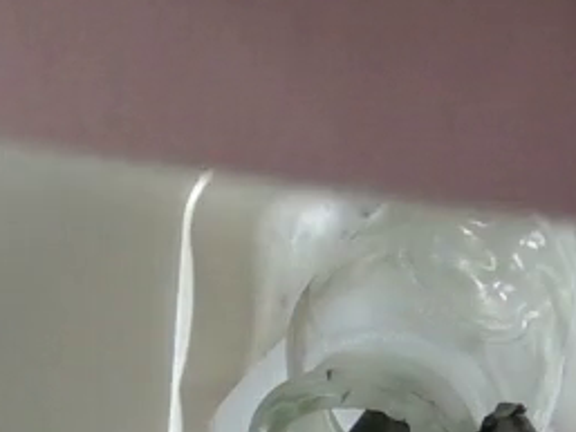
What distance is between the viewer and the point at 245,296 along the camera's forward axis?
0.23 metres

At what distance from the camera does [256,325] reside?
9.10 inches

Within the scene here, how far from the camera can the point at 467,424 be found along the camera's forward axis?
122 millimetres

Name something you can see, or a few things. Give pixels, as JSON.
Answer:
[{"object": "tiny clear beaker", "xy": [431, 294]}]

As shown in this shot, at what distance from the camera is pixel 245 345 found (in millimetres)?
236
